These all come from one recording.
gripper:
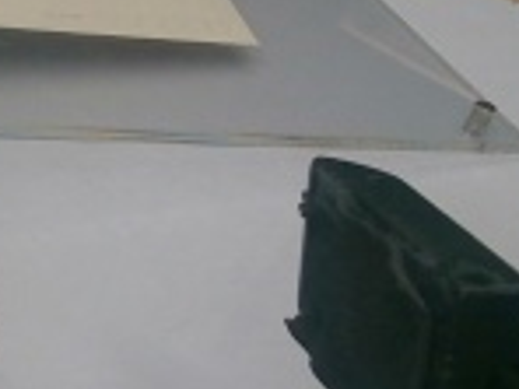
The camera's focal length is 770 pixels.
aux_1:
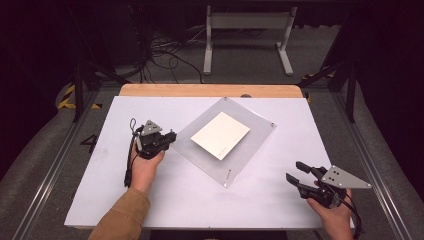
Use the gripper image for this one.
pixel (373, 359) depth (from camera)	8.9 cm
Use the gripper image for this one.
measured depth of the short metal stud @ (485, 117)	33.5 cm
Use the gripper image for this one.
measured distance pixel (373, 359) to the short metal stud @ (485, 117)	26.3 cm
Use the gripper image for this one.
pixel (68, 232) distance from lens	23.3 cm
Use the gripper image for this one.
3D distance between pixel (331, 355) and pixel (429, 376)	2.0 cm
